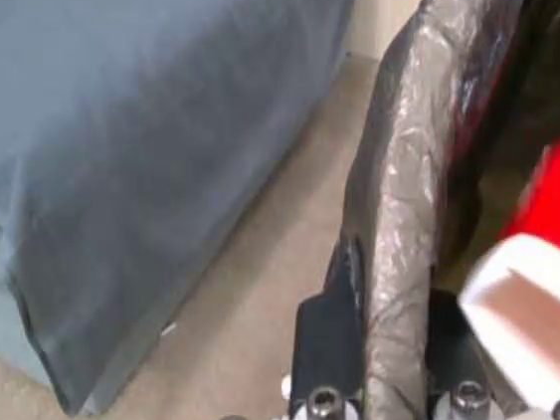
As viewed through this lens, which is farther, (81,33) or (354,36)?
(354,36)

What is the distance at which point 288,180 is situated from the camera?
0.872 meters

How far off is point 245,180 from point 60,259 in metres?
0.279

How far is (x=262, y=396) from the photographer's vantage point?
0.608 m

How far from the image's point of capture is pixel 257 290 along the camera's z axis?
0.717 meters

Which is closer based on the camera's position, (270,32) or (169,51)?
(169,51)

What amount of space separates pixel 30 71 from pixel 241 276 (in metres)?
0.355

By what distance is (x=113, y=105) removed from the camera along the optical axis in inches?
18.11

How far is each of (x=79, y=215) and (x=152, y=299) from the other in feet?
0.427

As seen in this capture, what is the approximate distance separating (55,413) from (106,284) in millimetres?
221

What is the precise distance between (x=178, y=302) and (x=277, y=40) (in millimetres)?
285

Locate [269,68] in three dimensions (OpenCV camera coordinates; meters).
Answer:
(-0.012, -0.136, 0.656)

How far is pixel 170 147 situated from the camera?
0.517 meters

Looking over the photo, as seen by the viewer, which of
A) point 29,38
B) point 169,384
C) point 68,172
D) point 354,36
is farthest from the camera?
point 354,36

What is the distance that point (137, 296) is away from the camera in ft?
1.685

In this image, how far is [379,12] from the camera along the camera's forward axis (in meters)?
1.069

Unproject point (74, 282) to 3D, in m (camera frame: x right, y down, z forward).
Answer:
(-0.176, 0.048, 0.440)

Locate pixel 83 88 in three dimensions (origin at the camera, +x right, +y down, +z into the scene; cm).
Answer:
(-16.9, -7.8, 45.4)

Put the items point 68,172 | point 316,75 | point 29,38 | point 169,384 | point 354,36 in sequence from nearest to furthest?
point 68,172 → point 29,38 → point 169,384 → point 316,75 → point 354,36

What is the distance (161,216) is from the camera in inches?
20.63

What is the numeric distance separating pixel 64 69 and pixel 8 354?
0.304 meters

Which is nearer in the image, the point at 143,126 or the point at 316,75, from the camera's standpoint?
the point at 143,126

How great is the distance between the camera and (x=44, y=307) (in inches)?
16.39
